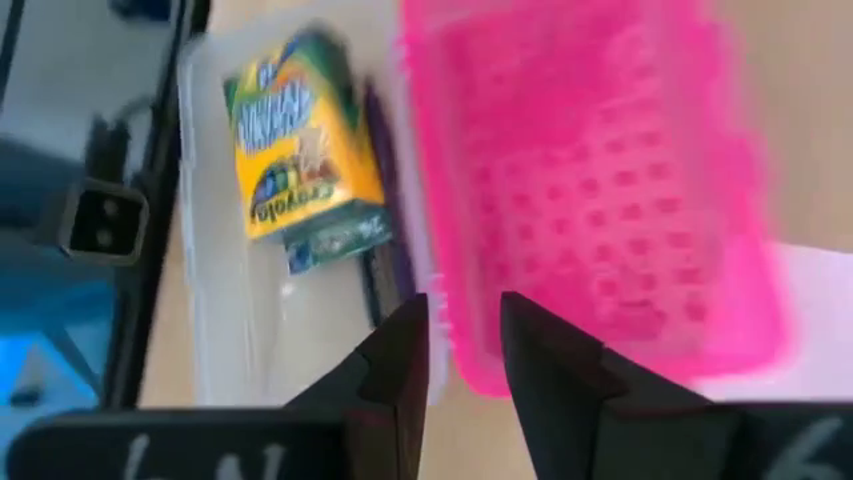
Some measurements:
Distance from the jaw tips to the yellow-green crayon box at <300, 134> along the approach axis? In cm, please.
12.4 centimetres

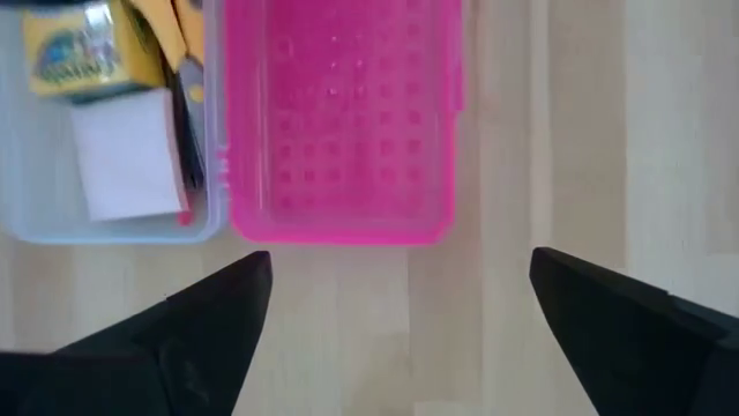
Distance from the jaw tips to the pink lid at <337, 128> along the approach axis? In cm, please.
14.3 centimetres

